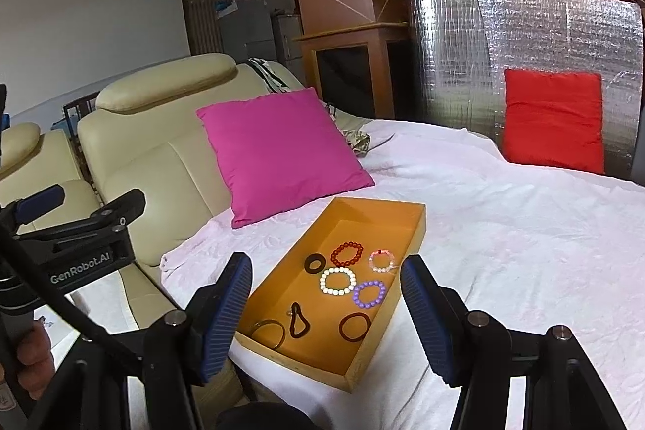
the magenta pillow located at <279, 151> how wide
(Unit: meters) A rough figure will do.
My estimate is 0.36 m.
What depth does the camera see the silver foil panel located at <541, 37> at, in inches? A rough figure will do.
Close to 33 in.
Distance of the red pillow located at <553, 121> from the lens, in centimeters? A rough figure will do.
The camera is 81 cm from the red pillow located at <553, 121>.
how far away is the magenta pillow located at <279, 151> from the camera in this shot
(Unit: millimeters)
The magenta pillow located at <279, 151> sits about 772 mm away.
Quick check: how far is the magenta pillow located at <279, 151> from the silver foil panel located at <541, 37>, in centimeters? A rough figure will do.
Around 103 cm.
